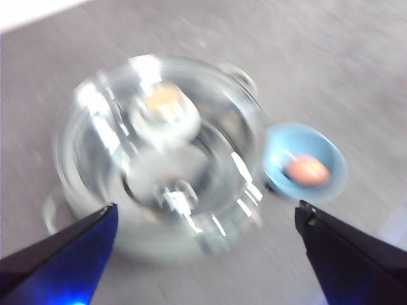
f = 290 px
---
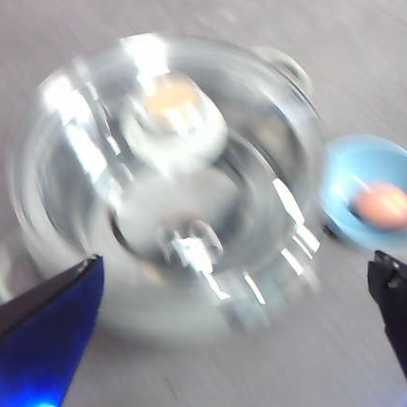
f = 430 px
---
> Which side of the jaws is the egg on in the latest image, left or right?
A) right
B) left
A)
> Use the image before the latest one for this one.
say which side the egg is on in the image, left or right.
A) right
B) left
A)
